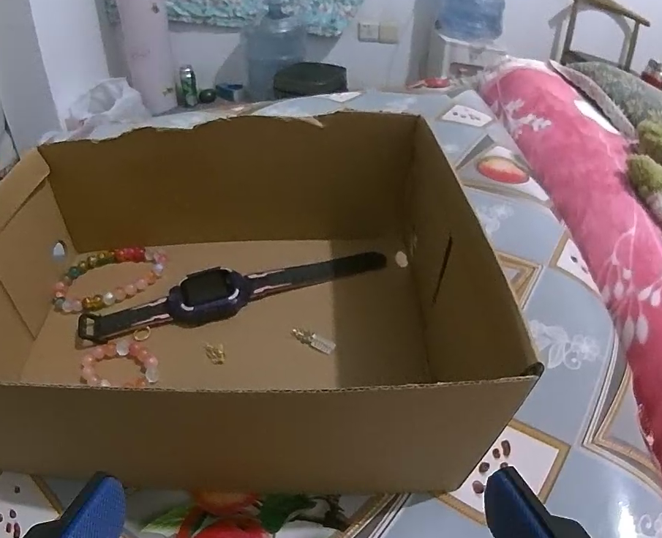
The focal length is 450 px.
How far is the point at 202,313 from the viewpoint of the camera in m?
0.297

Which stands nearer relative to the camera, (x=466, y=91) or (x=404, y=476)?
(x=404, y=476)

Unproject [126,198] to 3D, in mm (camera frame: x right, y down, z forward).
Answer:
(-163, -62, 336)

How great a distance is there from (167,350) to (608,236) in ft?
1.284

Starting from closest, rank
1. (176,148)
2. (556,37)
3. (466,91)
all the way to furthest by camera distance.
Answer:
1. (176,148)
2. (466,91)
3. (556,37)

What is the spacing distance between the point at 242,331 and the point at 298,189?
11.8cm

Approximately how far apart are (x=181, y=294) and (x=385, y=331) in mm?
144

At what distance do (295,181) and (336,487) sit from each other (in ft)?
0.728

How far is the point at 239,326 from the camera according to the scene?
302 mm

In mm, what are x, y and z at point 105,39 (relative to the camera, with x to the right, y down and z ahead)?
(-987, -1104, 1690)

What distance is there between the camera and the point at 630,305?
31.0 centimetres

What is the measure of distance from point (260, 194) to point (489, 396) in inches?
9.80

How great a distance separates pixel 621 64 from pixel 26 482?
2.414 metres

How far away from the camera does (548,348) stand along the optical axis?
27.9 cm

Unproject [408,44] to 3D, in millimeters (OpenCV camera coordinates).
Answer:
(352, -1027, 1838)

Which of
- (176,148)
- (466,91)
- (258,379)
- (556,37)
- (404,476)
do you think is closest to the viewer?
(404,476)

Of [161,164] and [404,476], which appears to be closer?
[404,476]

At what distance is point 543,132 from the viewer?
1.735ft

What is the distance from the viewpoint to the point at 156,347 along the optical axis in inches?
11.30

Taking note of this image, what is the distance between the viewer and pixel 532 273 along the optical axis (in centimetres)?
33.3

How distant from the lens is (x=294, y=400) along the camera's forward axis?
0.141m

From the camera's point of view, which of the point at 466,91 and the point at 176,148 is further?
the point at 466,91

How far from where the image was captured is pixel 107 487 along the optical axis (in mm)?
88
